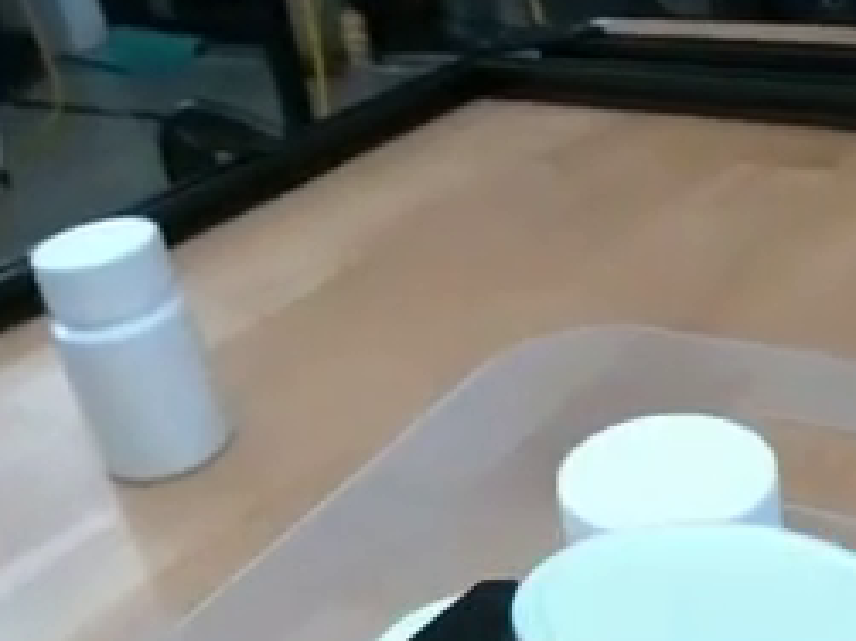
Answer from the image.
Would the bottle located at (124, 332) be narrow enough to fit between fingers spread 20 millimetres apart? no
Is the cap located at (100, 264) narrow enough to fit between the fingers when they open to 87 millimetres? yes
Which side of the image should the bottle move toward to become horizontally centred? right
To move the bottle located at (124, 332) onto the spot where the cap located at (100, 264) is, which way and how far in camera left/right, up/down and forward/back? left: 3 millimetres, then up: 18 millimetres, then back: 8 millimetres
